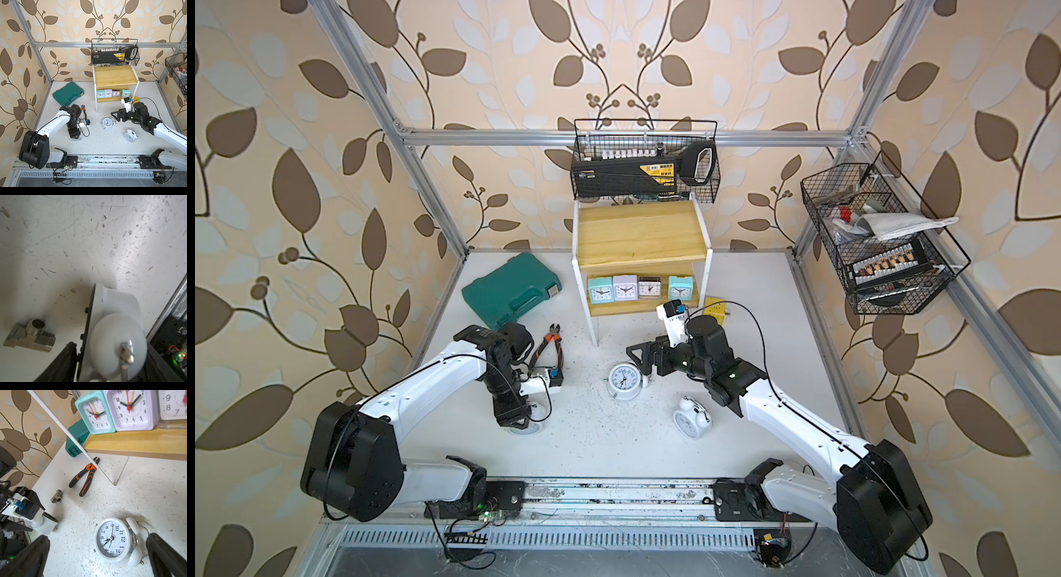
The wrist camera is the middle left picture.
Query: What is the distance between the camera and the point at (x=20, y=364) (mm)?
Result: 189 millimetres
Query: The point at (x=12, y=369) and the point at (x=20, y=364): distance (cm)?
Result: 1.6 centimetres
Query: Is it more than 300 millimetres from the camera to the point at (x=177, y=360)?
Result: no
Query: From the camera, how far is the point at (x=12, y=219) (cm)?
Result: 11.1 centimetres
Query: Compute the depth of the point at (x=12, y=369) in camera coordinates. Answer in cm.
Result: 19.2 centimetres
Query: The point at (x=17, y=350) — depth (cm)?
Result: 17.7 centimetres
